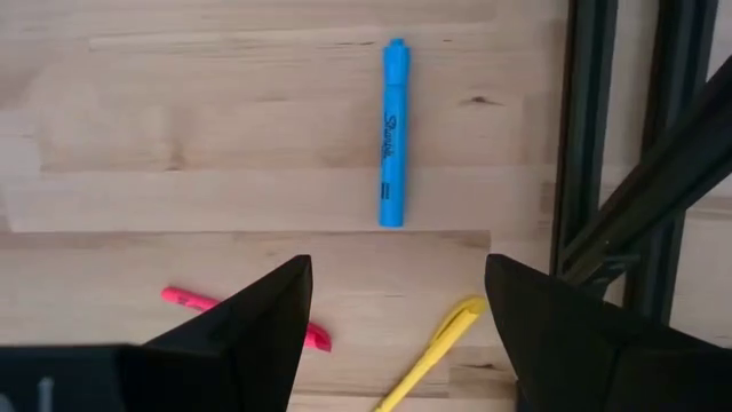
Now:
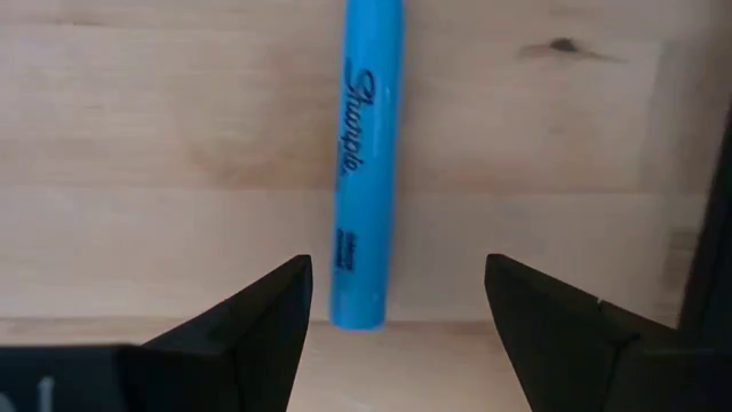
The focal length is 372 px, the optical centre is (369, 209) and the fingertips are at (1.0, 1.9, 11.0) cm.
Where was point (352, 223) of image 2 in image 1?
[388, 179]
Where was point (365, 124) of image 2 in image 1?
[392, 137]
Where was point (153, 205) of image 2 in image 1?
[293, 176]
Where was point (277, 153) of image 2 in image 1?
[352, 151]
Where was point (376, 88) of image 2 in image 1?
[396, 122]
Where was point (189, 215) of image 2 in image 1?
[310, 180]
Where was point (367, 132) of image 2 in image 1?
[393, 140]
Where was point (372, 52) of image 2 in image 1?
[394, 107]
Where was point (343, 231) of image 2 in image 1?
[384, 183]
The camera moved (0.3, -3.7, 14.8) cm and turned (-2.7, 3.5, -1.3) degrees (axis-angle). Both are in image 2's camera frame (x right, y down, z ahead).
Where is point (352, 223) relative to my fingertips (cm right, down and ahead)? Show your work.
Same point in image 1: (388, 179)
Lens distortion: small
Corrected for the turn = (388, 179) rotated by (2.7, -3.5, 1.3) degrees = (366, 162)
Parallax in y = 162 - 223 = -61 px
Pixels from centre = 162 - 209 = -47 px
Depth = (focal length * move down - pixels from centre * move ahead) / parallax = (372 * (-3.7) - (-47) * 14.8) / (-61) = (-1376.4 - (-695.6)) / (-61) = -680.8 / (-61) = 11.2 cm
Right of the camera = (x - centre x) * depth / focal length = (352 - 369) * 11.2 / 372 = -0.5 cm
Down from the camera = (y - centre y) * depth / focal length = (223 - 209) * 11.2 / 372 = 0.4 cm
From the fingertips = (right, down, depth) - fingertips = (-0.5, 0.4, 11.2) - (1.0, 1.9, 11.0) = (-1.5, -1.5, 0.2) cm
Between the fingers? maybe
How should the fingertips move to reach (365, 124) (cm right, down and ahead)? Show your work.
Same point in image 1: (392, 137)
Lens distortion: small
Corrected for the turn = (392, 137) rotated by (2.7, -3.5, 1.3) degrees = (371, 119)
Parallax in x = 371 - 365 = 6 px, too small to triangulate
Estimated depth ~ 10.4 cm
Right of the camera = (x - centre x) * depth / focal length = (365 - 369) * 10.4 / 372 = -0.1 cm
Down from the camera = (y - centre y) * depth / focal length = (124 - 209) * 10.4 / 372 = -2.4 cm
From the fingertips = (right, down, depth) - fingertips = (-0.1, -2.4, 10.4) - (1.0, 1.9, 11.0) = (-1.1, -4.3, -0.6) cm
Between the fingers? no
